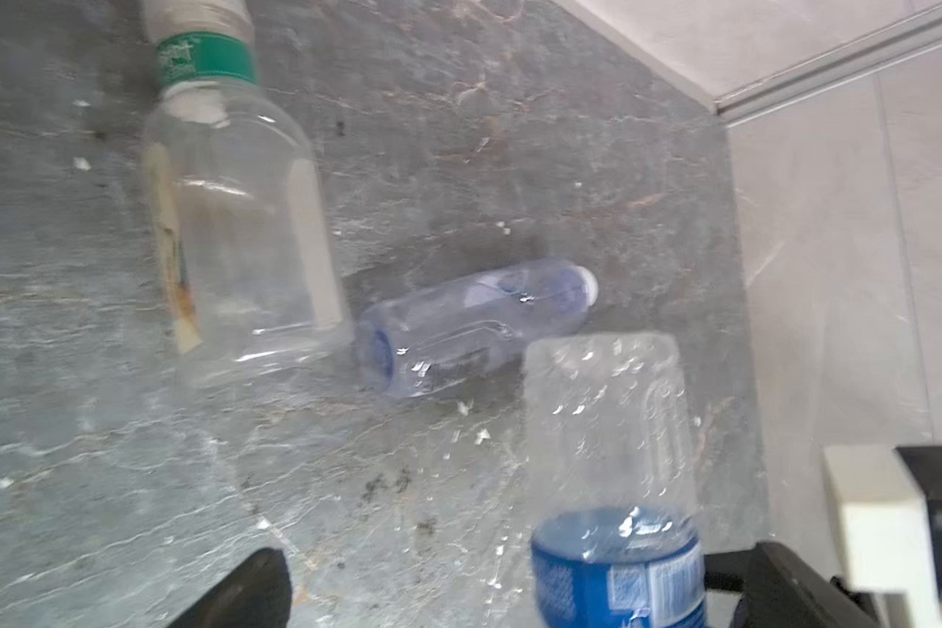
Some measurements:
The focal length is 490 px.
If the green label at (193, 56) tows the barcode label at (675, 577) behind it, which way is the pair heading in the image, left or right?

left

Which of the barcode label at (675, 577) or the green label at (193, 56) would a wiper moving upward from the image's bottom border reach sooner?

the barcode label

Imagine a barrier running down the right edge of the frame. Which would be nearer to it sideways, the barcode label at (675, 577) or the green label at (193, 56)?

the barcode label

